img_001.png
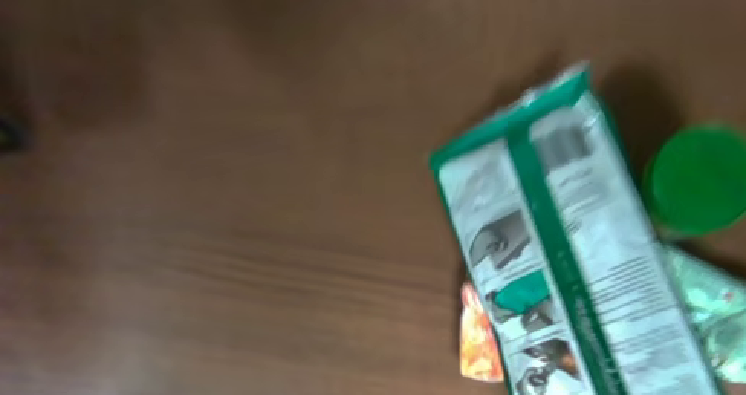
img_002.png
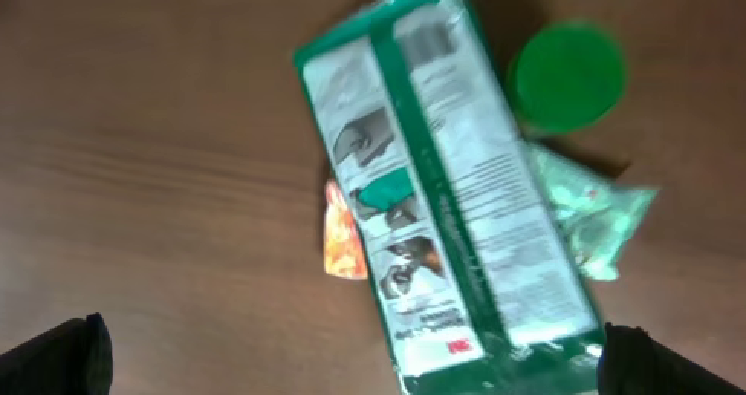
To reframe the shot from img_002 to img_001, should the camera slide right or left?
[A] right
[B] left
[B] left
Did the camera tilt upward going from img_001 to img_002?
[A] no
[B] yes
[A] no
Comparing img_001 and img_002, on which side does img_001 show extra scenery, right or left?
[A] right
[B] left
[B] left
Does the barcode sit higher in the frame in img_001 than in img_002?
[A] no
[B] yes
[A] no
